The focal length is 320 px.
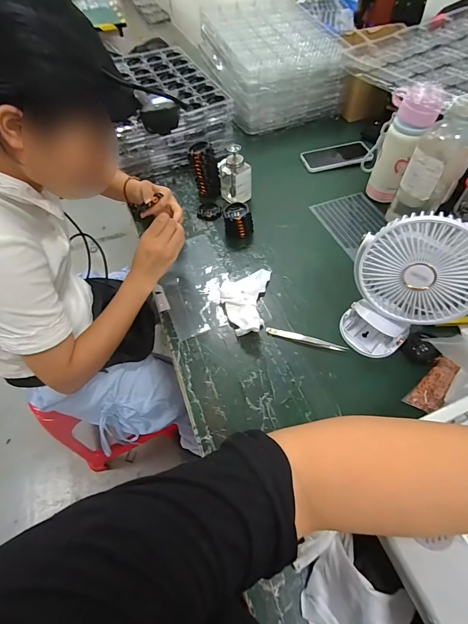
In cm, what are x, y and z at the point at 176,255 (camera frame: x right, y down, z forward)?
(-10.2, -10.1, 55.5)

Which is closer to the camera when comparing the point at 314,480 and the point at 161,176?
the point at 314,480

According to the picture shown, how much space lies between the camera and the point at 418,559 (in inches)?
10.03

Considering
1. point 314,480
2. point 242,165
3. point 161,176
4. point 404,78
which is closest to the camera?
point 314,480

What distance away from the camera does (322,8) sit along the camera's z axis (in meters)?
1.465

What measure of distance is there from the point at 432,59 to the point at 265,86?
1.289 feet

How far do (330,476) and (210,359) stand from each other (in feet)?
0.936

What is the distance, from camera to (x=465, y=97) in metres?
0.463

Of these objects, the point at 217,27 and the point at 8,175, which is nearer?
the point at 8,175

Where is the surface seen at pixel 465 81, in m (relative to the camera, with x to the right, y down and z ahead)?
(0.372, -0.370, 0.496)

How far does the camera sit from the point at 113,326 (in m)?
0.543

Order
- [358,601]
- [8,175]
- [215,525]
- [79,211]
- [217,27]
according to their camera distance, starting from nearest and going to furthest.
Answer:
[215,525] → [358,601] → [8,175] → [217,27] → [79,211]

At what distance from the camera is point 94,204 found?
181.9 cm

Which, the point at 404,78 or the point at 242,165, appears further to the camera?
the point at 242,165

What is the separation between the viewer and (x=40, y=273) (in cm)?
45.0

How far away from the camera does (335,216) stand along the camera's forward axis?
688 mm

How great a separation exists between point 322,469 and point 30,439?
141.3cm

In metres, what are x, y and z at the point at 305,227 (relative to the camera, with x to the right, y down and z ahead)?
(0.154, -0.182, 0.674)

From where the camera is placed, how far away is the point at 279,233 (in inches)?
26.40

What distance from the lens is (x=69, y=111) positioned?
15.25 inches

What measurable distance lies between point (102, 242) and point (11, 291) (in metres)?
1.683

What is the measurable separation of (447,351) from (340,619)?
35.9cm

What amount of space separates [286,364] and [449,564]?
28.3 centimetres
